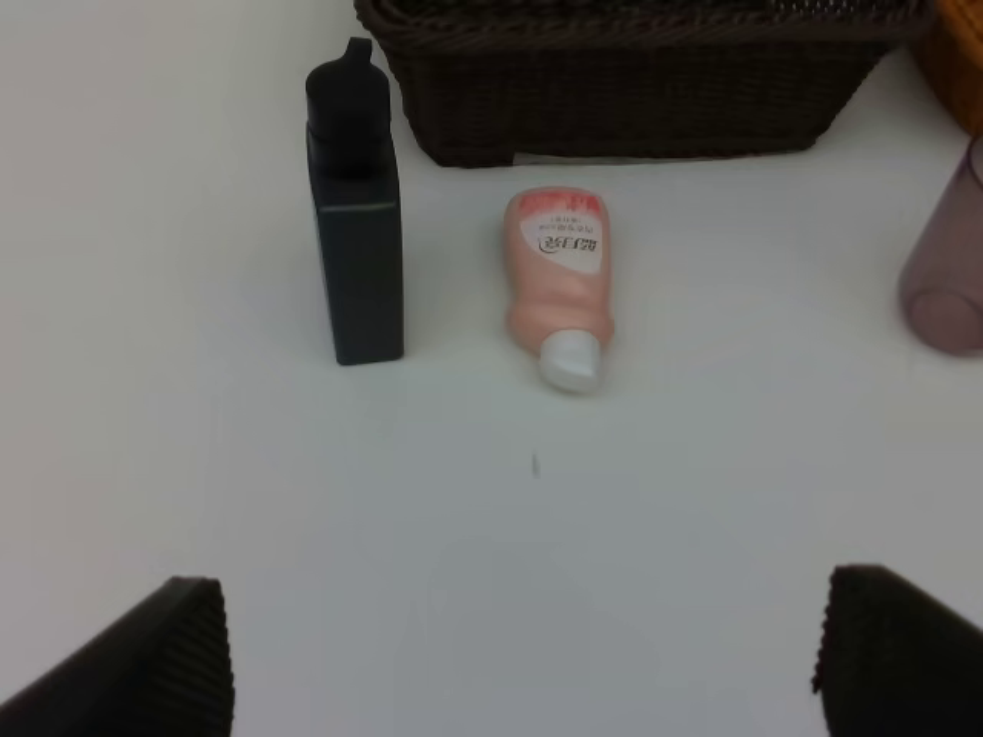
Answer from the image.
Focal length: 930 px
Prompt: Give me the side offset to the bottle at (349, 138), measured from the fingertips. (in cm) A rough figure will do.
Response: Roughly 6 cm to the left for the bottle at (349, 138).

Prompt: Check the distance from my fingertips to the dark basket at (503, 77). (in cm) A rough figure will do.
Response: It's 39 cm.

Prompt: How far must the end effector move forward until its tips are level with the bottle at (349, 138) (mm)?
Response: Close to 265 mm.

